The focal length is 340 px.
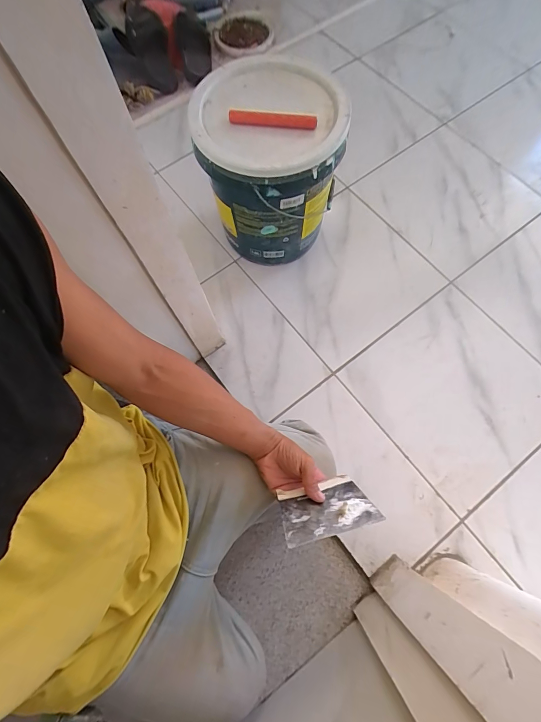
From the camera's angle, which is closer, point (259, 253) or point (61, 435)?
point (61, 435)

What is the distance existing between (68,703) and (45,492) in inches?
13.16

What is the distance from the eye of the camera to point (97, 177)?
344mm

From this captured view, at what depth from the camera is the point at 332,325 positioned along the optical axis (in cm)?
87.1

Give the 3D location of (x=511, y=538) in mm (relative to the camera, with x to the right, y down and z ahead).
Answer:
(489, 359, 697)

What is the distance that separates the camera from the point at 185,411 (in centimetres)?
44.9

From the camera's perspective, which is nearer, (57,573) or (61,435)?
(61,435)

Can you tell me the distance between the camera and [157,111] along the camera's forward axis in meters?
1.112

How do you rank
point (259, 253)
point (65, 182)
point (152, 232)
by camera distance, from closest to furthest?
point (65, 182)
point (152, 232)
point (259, 253)

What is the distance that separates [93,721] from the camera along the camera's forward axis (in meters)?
0.440

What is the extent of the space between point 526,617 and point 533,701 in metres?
0.175

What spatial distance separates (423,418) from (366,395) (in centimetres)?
13.4

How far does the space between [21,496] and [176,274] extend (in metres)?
0.370

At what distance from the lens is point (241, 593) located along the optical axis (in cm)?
68.9

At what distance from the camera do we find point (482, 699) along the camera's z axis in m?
0.316

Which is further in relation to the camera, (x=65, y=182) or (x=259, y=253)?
(x=259, y=253)

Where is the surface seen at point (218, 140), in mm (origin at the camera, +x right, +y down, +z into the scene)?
(-97, -409, 638)

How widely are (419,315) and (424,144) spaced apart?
55.5cm

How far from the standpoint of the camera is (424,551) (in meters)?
0.693

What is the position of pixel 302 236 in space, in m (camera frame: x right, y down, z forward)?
(0.077, -0.301, 0.829)

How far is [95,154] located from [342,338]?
64.7 centimetres

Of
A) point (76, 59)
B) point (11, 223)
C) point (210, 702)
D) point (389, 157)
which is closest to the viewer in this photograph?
point (11, 223)

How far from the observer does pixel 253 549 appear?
2.344 feet
